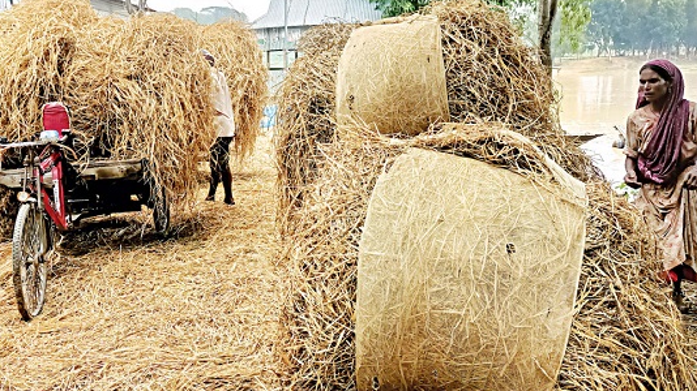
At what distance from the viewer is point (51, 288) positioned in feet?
15.7

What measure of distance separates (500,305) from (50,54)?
4.88 meters

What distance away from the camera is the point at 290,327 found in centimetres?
282

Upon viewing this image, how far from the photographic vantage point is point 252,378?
3234 mm

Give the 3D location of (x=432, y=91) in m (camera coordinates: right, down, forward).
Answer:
(0.50, -0.62, 3.70)

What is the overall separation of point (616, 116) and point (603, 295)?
60.4 feet

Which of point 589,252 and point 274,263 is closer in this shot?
point 589,252

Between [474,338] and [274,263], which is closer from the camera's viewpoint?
[474,338]

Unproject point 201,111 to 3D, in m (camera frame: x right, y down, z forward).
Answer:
(-1.49, -0.86, 6.15)

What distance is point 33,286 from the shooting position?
4.30 metres

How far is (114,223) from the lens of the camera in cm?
683

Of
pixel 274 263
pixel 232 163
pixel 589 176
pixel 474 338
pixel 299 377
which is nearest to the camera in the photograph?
pixel 474 338

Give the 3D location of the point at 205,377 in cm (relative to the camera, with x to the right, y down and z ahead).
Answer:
(-77, 98, 325)

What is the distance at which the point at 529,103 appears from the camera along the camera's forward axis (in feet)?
13.4

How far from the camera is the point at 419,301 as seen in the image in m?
2.35

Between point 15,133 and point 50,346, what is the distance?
2.47 meters

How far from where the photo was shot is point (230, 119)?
7475mm

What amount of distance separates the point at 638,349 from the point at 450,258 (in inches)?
33.1

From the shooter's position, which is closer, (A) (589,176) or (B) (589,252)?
(B) (589,252)

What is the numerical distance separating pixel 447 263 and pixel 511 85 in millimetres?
2071

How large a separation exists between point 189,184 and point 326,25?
2101mm

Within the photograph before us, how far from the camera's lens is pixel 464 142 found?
2.75 m

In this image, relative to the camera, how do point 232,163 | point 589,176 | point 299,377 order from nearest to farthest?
point 299,377 → point 589,176 → point 232,163
